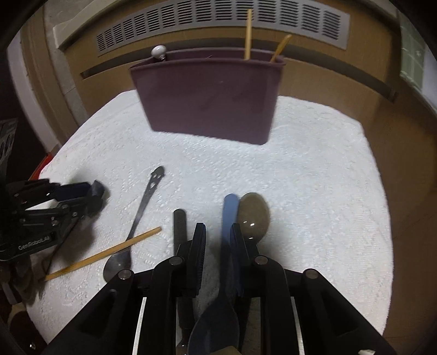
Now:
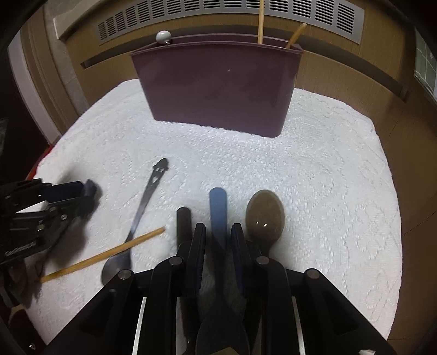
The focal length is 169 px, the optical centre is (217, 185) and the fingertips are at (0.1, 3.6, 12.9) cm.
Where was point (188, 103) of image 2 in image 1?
[182, 115]
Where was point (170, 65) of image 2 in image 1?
[165, 80]
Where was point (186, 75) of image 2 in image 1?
[180, 89]
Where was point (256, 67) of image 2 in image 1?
[242, 80]
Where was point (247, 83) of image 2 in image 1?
[235, 96]
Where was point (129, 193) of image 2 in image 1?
[129, 198]
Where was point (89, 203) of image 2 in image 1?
[97, 203]
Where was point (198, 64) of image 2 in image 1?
[191, 79]
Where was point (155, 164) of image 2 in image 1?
[152, 171]
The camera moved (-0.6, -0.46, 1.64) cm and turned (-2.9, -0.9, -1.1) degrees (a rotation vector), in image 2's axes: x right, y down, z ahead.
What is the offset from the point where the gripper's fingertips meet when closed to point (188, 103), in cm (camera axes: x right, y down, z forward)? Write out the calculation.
In image 1: (182, 115)
Lens distortion: small
Without the rotation = (182, 115) rotated by (2.9, 0.9, 1.1) degrees = (185, 104)
Shift in x = 185 - 188 = -3 px, too small to triangulate
Depth by eye: about 17.7 cm
Right of the camera: about -3.3 cm
Down from the camera: about -9.5 cm
From the fingertips = (right, down, depth) - fingertips = (-3.3, -9.5, 17.7) - (0.1, 3.6, 12.9) = (-3.4, -13.1, 4.8) cm
Would closing now pinch that exact spot? no
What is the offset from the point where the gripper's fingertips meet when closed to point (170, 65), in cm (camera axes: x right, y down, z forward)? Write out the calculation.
In image 1: (165, 80)
Lens distortion: too large to triangulate
Depth by eye: about 13.8 cm
Right of the camera: about -4.9 cm
Down from the camera: about -12.5 cm
From the fingertips = (right, down, depth) - fingertips = (-4.9, -12.5, 13.8) - (0.1, 3.6, 12.9) = (-5.0, -16.1, 0.9) cm
Would closing now pinch that exact spot? no
